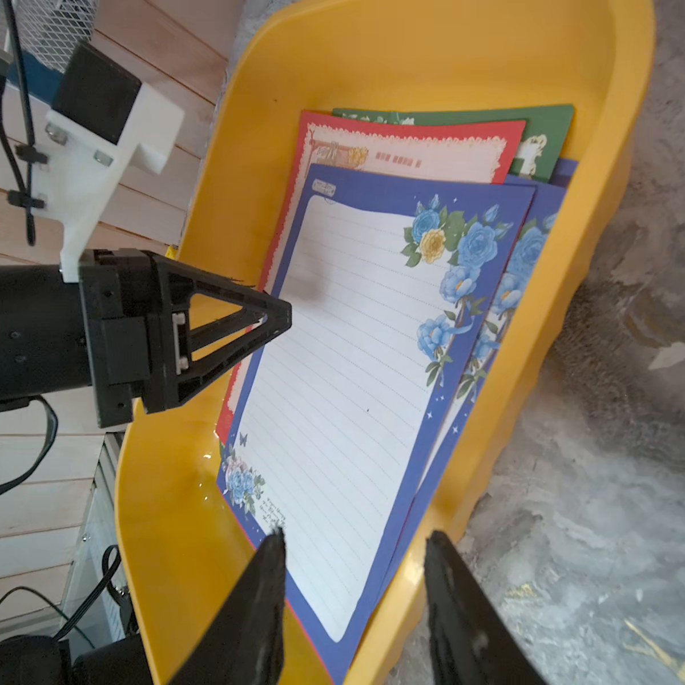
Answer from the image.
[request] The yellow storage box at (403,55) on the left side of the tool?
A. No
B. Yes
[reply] A.
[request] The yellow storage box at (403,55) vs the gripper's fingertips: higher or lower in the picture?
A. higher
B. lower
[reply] A.
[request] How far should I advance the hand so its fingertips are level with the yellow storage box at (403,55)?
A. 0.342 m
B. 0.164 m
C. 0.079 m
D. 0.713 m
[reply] B.
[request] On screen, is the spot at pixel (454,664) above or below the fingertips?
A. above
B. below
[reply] B.
